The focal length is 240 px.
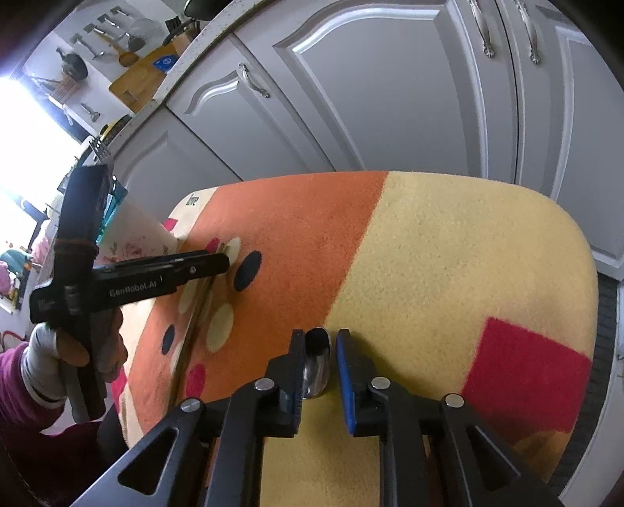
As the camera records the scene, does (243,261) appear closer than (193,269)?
No

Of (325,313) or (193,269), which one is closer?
(325,313)

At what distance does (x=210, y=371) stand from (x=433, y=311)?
0.536 ft

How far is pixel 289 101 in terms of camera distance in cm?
42.3

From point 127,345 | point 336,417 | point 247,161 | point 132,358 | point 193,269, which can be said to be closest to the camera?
point 336,417

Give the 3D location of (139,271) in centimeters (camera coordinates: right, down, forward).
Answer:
(-11.0, -0.3, 12.3)

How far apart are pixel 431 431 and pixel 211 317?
0.185m

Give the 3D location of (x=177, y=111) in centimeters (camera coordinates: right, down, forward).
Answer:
(-45.2, -54.5, 55.8)

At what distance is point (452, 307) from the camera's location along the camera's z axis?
0.105 metres

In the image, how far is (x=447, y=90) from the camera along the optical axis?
24.5 centimetres

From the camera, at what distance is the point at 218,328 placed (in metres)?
0.184

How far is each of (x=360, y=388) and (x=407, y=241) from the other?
0.091 metres

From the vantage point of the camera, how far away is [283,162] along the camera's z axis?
657mm

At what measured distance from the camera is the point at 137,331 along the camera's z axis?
0.916 ft

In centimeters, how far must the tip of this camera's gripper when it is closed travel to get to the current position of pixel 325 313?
1.9

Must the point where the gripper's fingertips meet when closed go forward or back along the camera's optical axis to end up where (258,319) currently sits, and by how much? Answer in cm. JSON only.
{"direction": "forward", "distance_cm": 3.6}

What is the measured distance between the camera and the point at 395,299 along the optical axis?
12.3 cm

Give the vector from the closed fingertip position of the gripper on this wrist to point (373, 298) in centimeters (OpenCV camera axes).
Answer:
(3.1, -2.4, 0.0)

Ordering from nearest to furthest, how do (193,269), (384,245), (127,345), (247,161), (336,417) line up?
(336,417)
(384,245)
(193,269)
(127,345)
(247,161)

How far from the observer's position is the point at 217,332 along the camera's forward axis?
182 millimetres

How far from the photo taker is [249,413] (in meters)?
0.063

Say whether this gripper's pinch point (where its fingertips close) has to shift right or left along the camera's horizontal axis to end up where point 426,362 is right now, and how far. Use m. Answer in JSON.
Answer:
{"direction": "right", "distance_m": 0.052}

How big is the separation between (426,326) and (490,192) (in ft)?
0.315

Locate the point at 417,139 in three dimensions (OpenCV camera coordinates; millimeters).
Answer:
(197, -262, 375)
